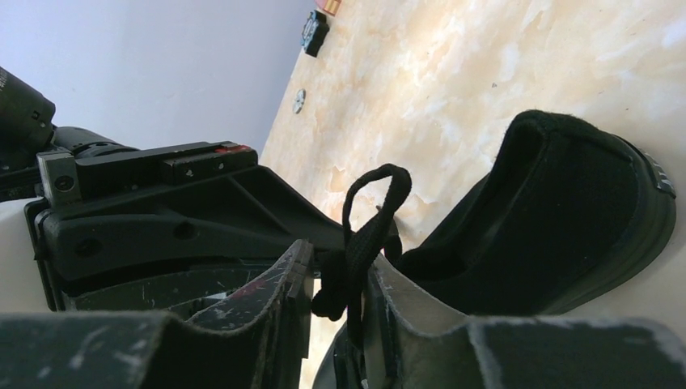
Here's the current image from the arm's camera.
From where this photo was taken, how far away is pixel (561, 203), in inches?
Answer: Roughly 5.0in
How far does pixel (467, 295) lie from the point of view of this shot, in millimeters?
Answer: Roughly 150mm
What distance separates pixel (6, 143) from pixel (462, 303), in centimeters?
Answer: Roughly 22.2cm
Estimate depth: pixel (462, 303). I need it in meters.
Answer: Roughly 0.152m
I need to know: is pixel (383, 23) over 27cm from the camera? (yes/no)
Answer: Yes
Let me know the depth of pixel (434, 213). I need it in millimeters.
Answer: Roughly 246mm
